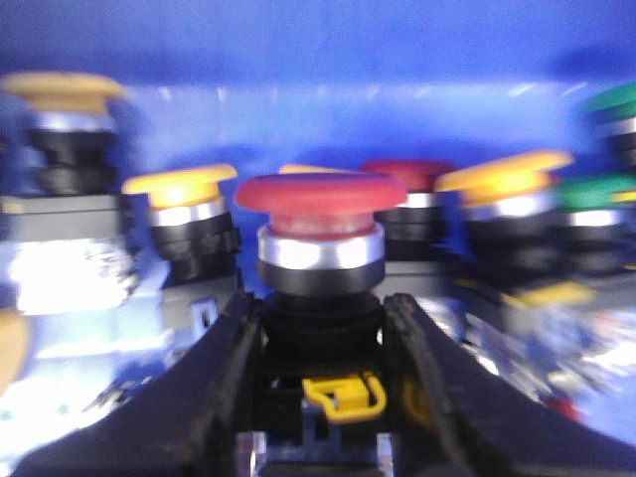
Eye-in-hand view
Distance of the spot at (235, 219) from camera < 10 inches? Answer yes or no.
Yes.
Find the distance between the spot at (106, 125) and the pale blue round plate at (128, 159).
Can't see any pale blue round plate.
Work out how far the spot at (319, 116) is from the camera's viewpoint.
8.4 inches.
